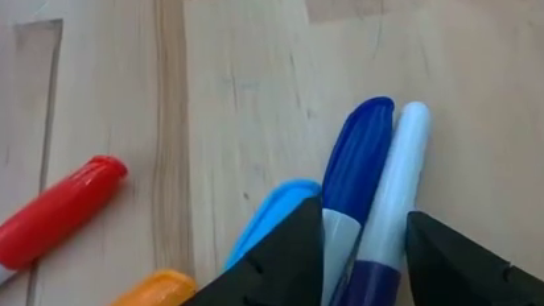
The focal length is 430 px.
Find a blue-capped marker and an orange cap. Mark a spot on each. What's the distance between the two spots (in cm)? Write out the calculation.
Blue-capped marker: pixel (359, 151), depth: about 11.5 cm
Orange cap: pixel (151, 296), depth: about 10.2 cm
Gap in the image plane: about 6.2 cm
Depth gap = 11.5 - 10.2 = 1.3 cm
Total distance = sqrt(gap in the image plane^2 + depth gap^2) = sqrt(6.2^2 + 1.3^2) = 6.3 cm
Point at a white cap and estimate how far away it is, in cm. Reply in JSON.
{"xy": [398, 170], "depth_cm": 11.3}
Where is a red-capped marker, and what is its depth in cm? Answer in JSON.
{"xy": [45, 223], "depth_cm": 10.9}
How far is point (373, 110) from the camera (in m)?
0.120
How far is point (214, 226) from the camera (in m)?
0.116
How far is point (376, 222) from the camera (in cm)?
10.7
